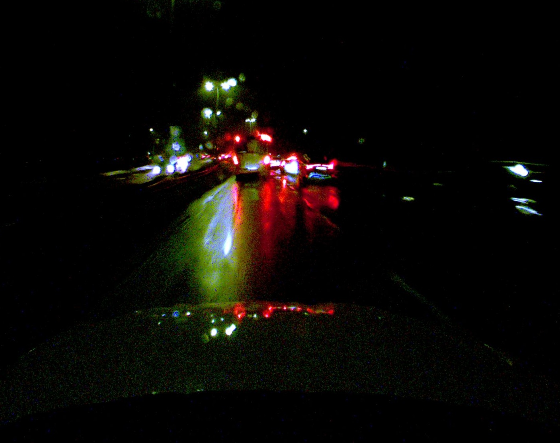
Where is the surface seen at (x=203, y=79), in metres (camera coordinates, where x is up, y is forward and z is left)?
(6.27, 16.57, 3.45)

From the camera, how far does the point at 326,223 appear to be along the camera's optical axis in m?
9.16

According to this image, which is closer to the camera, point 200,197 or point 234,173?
point 200,197

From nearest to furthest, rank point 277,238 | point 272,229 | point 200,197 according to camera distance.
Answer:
point 277,238 → point 272,229 → point 200,197

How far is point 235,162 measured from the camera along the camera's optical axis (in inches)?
1053

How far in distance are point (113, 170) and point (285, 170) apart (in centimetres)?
1869

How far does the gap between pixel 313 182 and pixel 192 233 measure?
13627mm

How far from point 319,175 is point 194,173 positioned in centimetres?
672

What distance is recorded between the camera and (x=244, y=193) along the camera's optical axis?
88.6 feet

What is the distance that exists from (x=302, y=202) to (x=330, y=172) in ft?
27.8

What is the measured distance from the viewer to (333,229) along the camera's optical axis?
8.49m

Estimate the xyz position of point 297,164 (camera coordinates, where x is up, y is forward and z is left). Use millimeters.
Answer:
(4912, 33852, -1477)

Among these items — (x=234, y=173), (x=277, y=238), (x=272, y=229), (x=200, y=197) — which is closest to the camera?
(x=277, y=238)

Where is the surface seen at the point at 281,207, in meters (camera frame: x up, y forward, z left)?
(0.44, 12.08, -0.05)

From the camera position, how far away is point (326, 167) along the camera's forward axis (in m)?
20.9

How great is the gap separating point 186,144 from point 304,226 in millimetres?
10240

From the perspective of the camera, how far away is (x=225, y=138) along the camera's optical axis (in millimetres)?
32499

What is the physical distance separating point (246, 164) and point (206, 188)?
823cm

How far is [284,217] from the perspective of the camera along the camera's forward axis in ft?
33.0

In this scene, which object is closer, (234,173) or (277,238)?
(277,238)

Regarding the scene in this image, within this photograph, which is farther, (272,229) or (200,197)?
(200,197)

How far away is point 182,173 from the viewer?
19.3 m

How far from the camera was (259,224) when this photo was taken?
8.99 m
